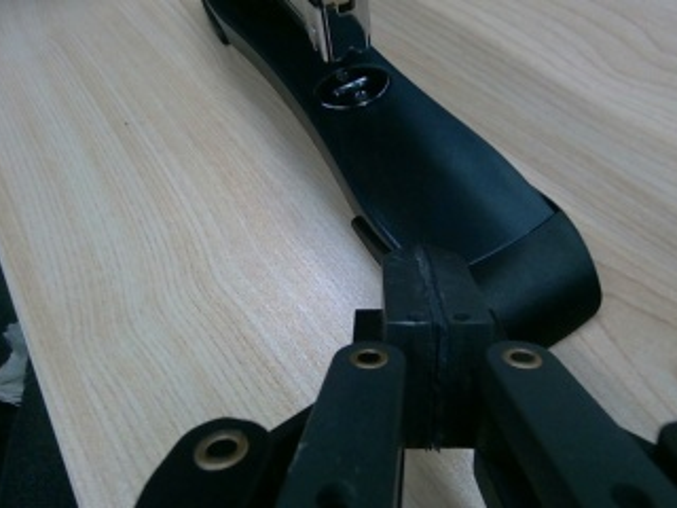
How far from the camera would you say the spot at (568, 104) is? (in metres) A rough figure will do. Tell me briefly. The spot at (568, 104) has a depth from the camera of 0.17 metres.
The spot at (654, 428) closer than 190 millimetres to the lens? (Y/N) Y
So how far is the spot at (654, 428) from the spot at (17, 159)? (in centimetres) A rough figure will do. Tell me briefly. A string stretched from the spot at (654, 428) to the spot at (17, 159) would measure 23 centimetres.
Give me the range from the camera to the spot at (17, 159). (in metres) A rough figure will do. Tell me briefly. The z-distance from the camera to the spot at (17, 159) is 0.19 metres.
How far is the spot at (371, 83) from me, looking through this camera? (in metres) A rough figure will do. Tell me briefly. The camera sees the spot at (371, 83) at a depth of 0.16 metres.
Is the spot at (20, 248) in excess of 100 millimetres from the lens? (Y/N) Y
